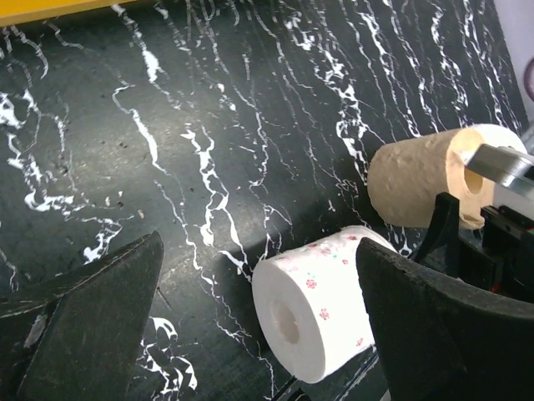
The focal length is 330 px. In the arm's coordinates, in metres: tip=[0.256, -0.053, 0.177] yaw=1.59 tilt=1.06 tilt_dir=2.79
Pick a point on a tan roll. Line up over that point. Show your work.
Tan roll: at (416, 184)
Going straight down, the gripper lands at: (159, 235)
Gap right in the picture: about 0.258 m
Gap up in the picture: about 0.055 m
Picture right, in the arm's axes = (cos(yaw), sin(yaw)) = (cos(1.59), sin(1.59)) = (-0.019, 1.000)
Picture up, in the arm's axes = (-sin(yaw), cos(yaw)) = (-1.000, -0.019)
Move = gap right * picture right + gap up * picture up = 0.258 * (-0.019, 1.000) + 0.055 * (-1.000, -0.019) = (-0.060, 0.257) m
Goal = tip + move = (0.256, -0.053) + (-0.060, 0.257) = (0.196, 0.204) m
Length of the move = sqrt((-0.060)^2 + 0.257^2) = 0.264 m
Lined up before moving (within 0.02 m)? 0.264 >= 0.02, so no
